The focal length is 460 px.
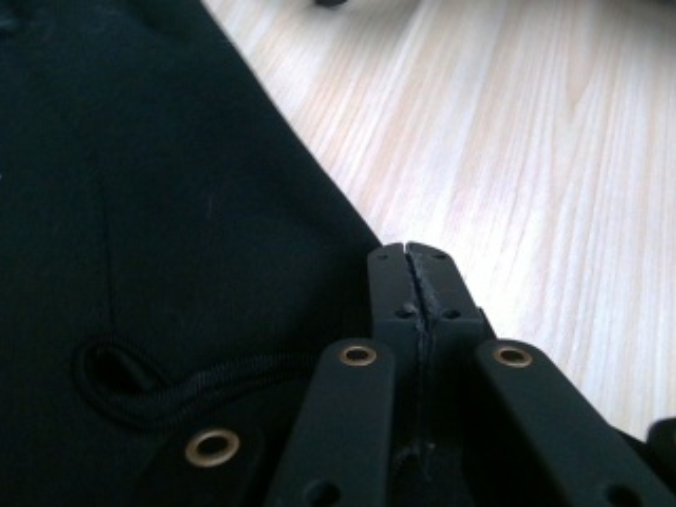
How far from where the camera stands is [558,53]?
7.72 inches

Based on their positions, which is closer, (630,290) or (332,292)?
(332,292)

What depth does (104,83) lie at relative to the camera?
0.411 feet

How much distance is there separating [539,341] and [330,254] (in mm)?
74

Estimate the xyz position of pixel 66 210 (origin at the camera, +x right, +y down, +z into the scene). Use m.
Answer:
(-0.057, -0.009, 0.100)

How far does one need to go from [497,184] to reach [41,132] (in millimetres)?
135

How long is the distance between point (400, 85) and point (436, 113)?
0.017 meters

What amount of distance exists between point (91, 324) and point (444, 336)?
0.068 metres

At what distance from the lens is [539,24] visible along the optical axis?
0.201m

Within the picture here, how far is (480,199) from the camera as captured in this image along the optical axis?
156 mm

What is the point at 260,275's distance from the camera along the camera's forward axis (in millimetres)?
108

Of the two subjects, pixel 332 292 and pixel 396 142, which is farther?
pixel 396 142

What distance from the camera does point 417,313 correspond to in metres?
0.083

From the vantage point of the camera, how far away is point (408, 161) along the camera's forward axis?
0.155m

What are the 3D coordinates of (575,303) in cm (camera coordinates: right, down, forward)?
(8.0, 1.7, 14.9)

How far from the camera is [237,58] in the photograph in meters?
0.151

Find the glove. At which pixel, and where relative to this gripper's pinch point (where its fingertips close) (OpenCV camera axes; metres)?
(77, 212), offset (-0.072, -0.016, -0.012)

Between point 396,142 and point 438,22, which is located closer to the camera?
point 396,142
